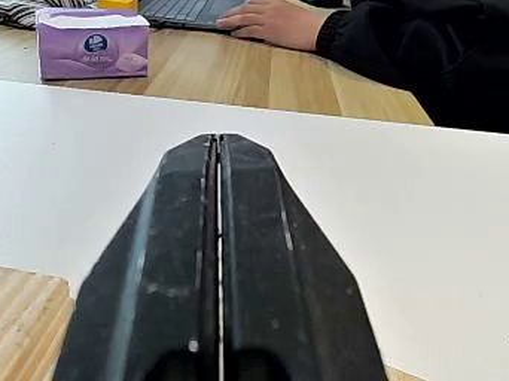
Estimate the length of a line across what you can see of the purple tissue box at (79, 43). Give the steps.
Physical size ≈ 12.2 cm
Edge pixels: (37, 43), (148, 43)
Size in the image = 148 − 37 = 111 px
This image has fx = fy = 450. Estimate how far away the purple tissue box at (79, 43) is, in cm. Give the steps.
Distance = focal length × physical size / size in the image = 450 × 12.2 / 111 = 49.5 cm
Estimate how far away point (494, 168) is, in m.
0.374
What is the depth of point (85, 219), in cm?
28.6
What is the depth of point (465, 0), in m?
0.524
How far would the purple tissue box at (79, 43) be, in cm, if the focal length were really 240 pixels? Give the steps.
Distance = focal length × physical size / size in the image = 240 × 12.2 / 111 = 26.4 cm
